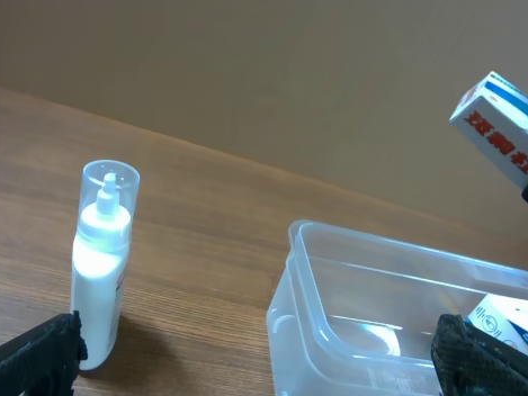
Based on the hand-eye camera, up or down to aim at the held box at (508, 124)?
Options: up | down
up

Relative to my fingertips, how far to the side is the container at (350, 304)?
Options: 3 inches to the left | 3 inches to the right
3 inches to the right

Is the held box at (508, 124) found on the right side of the jaws from the camera's view?
Options: No | Yes
Yes

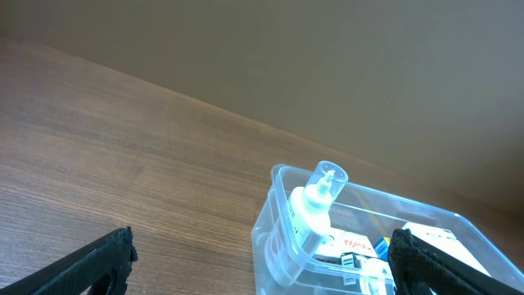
Relative to my fingertips, how far to the side is the bottle at (315, 204)?
Options: 2 inches to the right | 2 inches to the left
2 inches to the right

